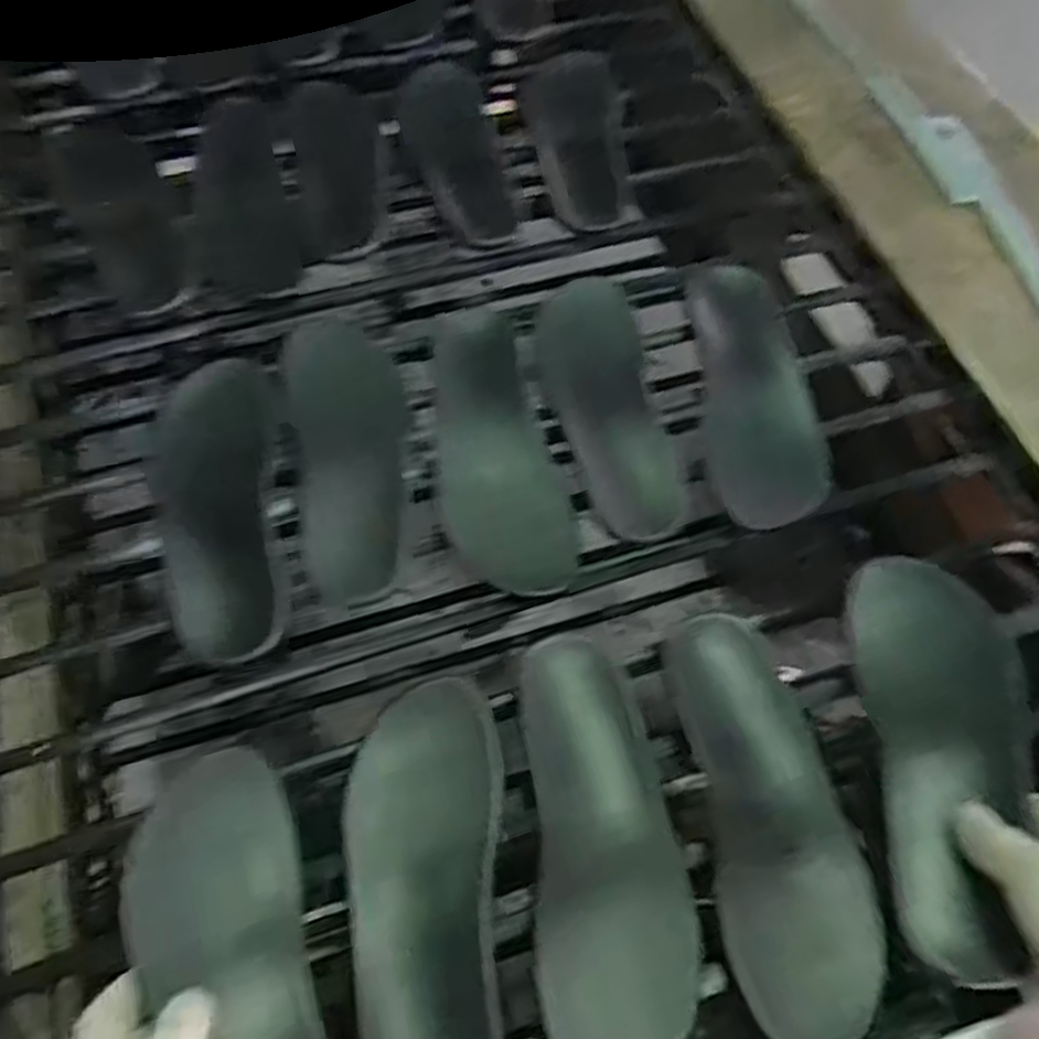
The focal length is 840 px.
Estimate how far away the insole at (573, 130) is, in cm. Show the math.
Edges: (554, 57), (605, 229)
Real size ≈ 17.6 cm
Size in the image = √((605 − 554)² + (229 − 57)²) = 179 px
Distance = focal length × real size ÷ size in the image = 840 × 17.6 ÷ 179 = 82.6 cm
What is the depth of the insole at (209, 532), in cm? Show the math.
Edges: (209, 363), (224, 665)
Real size ≈ 21.7 cm
Size in the image = √((224 − 209)² + (665 − 363)²) = 302 px
Distance = focal length × real size ÷ size in the image = 840 × 21.7 ÷ 302 = 60.4 cm
